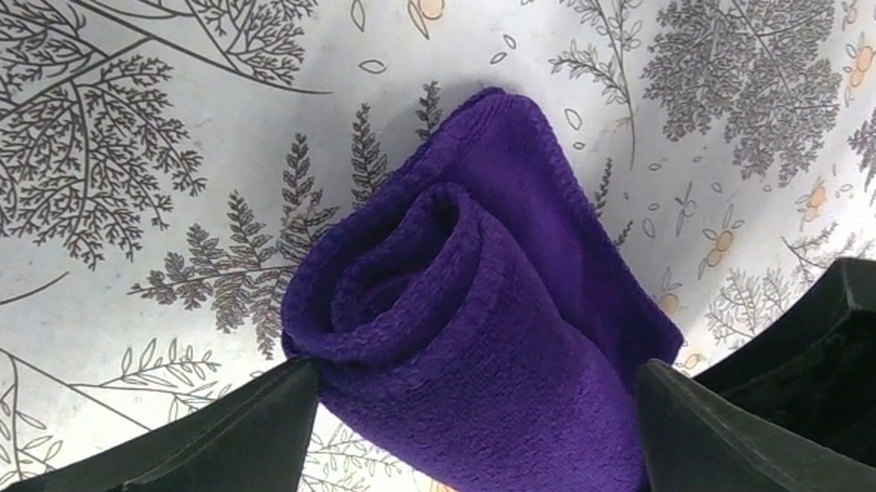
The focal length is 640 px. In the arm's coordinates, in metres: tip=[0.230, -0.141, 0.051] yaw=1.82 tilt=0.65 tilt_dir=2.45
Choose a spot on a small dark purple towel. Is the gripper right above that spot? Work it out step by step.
Small dark purple towel: pixel (472, 313)
Going straight down, the gripper lands at: (475, 374)
Error right in the image ≈ -0.001 m
Error up in the image ≈ 0.018 m
Image right, in the arm's axes = (cos(yaw), sin(yaw)) = (cos(1.82), sin(1.82)) = (-0.247, 0.969)
Image up, in the arm's axes = (-sin(yaw), cos(yaw)) = (-0.969, -0.247)
Move = error right · image right + error up · image up = -0.001 · (-0.247, 0.969) + 0.018 · (-0.969, -0.247) = (-0.017, -0.005) m
Goal = tip + move = (0.230, -0.141) + (-0.017, -0.005) = (0.213, -0.146) m
Length of the move = √((-0.017)² + (-0.005)²) = 0.018 m
Lined up (within 0.02 m)? 0.018 < 0.02, so yes
